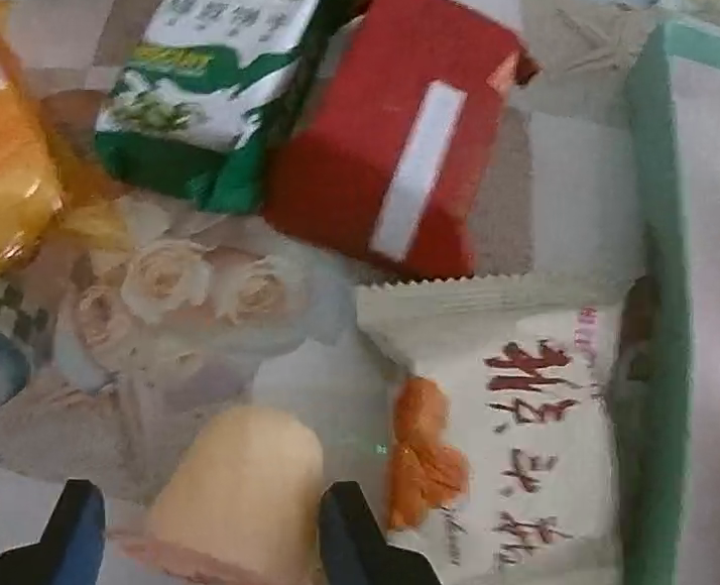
<question>Camera-to-point x=152, y=144 range? Tell me briefly.</question>
<answer>14.1 cm from the camera.</answer>
<question>Camera-to-point x=16, y=299 range? Tell me briefly.</question>
<answer>14.6 cm from the camera.</answer>
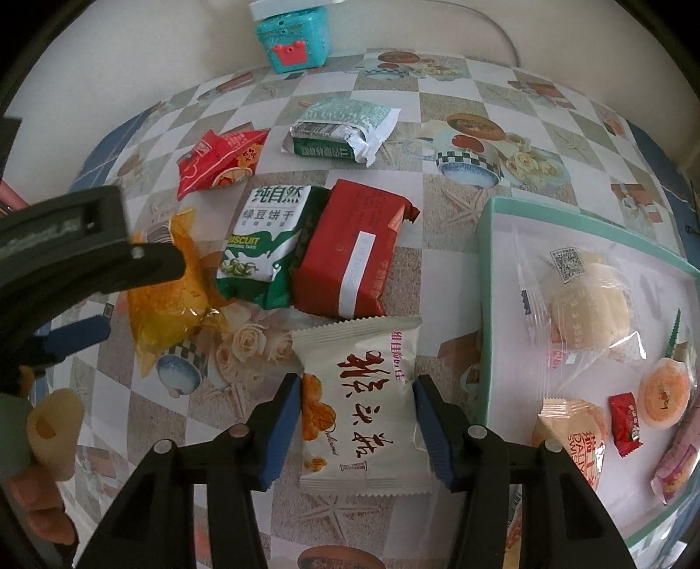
<question>Camera-to-point x=379, y=139 range? Tell me briefly.</question>
<answer>16.6 cm from the camera.</answer>
<question>Camera-to-point x=368, y=462 range? Tell me briefly.</question>
<answer>11.0 cm from the camera.</answer>
